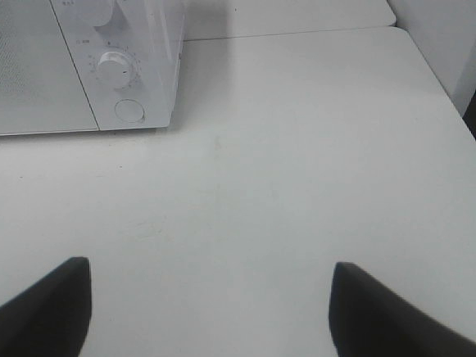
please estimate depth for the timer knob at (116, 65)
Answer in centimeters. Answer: 43.2
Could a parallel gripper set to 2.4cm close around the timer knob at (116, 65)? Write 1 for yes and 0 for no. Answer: 0
